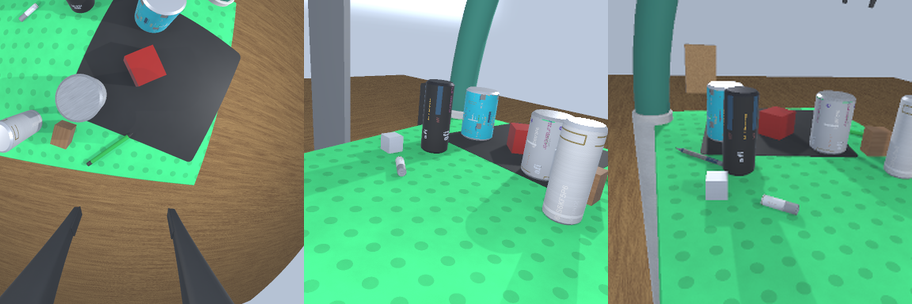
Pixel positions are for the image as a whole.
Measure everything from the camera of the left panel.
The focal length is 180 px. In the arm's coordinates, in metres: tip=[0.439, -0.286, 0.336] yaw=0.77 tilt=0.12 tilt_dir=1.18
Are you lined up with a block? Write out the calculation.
Block: at (63, 134)
Spot straight below the gripper: (118, 129)
Error right in the image ≈ -0.107 m
Error up in the image ≈ 0.006 m, after correcting for the viewing angle (in raw pixels, the point is below the landing spot)
Image right, in the arm's axes = (cos(yaw), sin(yaw)) = (cos(0.77), sin(0.77)) = (0.718, 0.696)
Image up, in the arm's axes = (-sin(yaw), cos(yaw)) = (-0.696, 0.718)
Move = error right × image right + error up × image up = -0.107 × (0.718, 0.696) + 0.006 × (-0.696, 0.718) = (-0.081, -0.070) m
Target = tip + move = (0.439, -0.286) + (-0.081, -0.070) = (0.358, -0.356) m
Distance to move = √((-0.081)² + (-0.070)²) = 0.107 m
Lined up (within 0.02 m)? 0.107 ≥ 0.02, so no
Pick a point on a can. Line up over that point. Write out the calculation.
Can: at (80, 97)
Spot straight below the gripper: (118, 129)
Error right in the image ≈ -0.056 m
Error up in the image ≈ 0.076 m
Image right, in the arm's axes = (cos(yaw), sin(yaw)) = (cos(0.77), sin(0.77)) = (0.718, 0.696)
Image up, in the arm's axes = (-sin(yaw), cos(yaw)) = (-0.696, 0.718)
Move = error right × image right + error up × image up = -0.056 × (0.718, 0.696) + 0.076 × (-0.696, 0.718) = (-0.093, 0.016) m
Target = tip + move = (0.439, -0.286) + (-0.093, 0.016) = (0.346, -0.270) m
Distance to move = √((-0.093)² + 0.016²) = 0.094 m
Lined up already (within 0.02 m)? 0.094 ≥ 0.02, so no
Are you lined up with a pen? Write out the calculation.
Pen: at (108, 149)
Spot straight below the gripper: (118, 129)
Error right in the image ≈ -0.023 m
Error up in the image ≈ -0.042 m
Image right, in the arm's axes = (cos(yaw), sin(yaw)) = (cos(0.77), sin(0.77)) = (0.718, 0.696)
Image up, in the arm's axes = (-sin(yaw), cos(yaw)) = (-0.696, 0.718)
Move = error right × image right + error up × image up = -0.023 × (0.718, 0.696) + (-0.042) × (-0.696, 0.718) = (0.013, -0.046) m
Target = tip + move = (0.439, -0.286) + (0.013, -0.046) = (0.452, -0.332) m
Distance to move = √(0.013² + (-0.046)²) = 0.048 m
Lined up (within 0.02 m)? 0.048 ≥ 0.02, so no
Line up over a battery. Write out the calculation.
Battery: at (28, 12)
Spot straight below the gripper: (118, 129)
Error right in the image ≈ -0.196 m
Error up in the image ≈ 0.281 m
Image right, in the arm's axes = (cos(yaw), sin(yaw)) = (cos(0.77), sin(0.77)) = (0.718, 0.696)
Image up, in the arm's axes = (-sin(yaw), cos(yaw)) = (-0.696, 0.718)
Move = error right × image right + error up × image up = -0.196 × (0.718, 0.696) + 0.281 × (-0.696, 0.718) = (-0.336, 0.065) m
Target = tip + move = (0.439, -0.286) + (-0.336, 0.065) = (0.103, -0.221) m
Distance to move = √((-0.336)² + 0.065²) = 0.342 m
Lined up already (within 0.02 m)? 0.342 ≥ 0.02, so no
